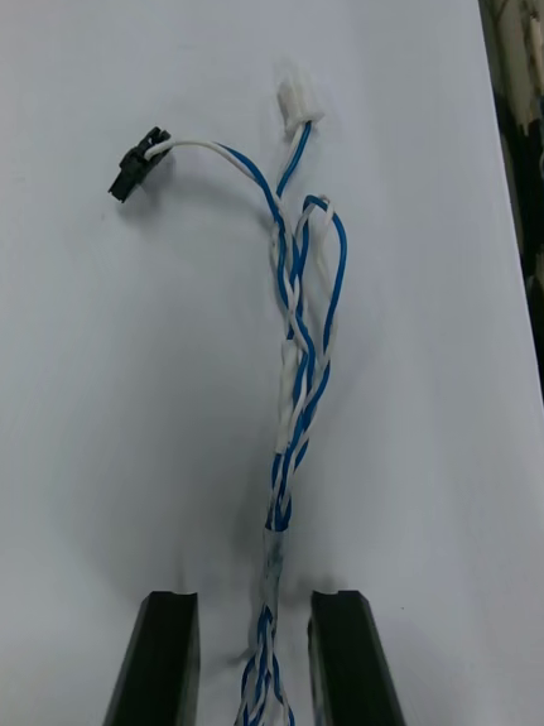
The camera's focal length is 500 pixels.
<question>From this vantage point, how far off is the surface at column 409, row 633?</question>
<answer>4.5 inches</answer>
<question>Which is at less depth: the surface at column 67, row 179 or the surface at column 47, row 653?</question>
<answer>the surface at column 67, row 179</answer>
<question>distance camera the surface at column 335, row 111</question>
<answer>3.6 inches</answer>
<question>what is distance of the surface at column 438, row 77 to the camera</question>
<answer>3.6 inches</answer>
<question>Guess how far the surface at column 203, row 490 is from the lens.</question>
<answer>4.1 inches</answer>
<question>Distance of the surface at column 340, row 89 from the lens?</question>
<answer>3.5 inches</answer>
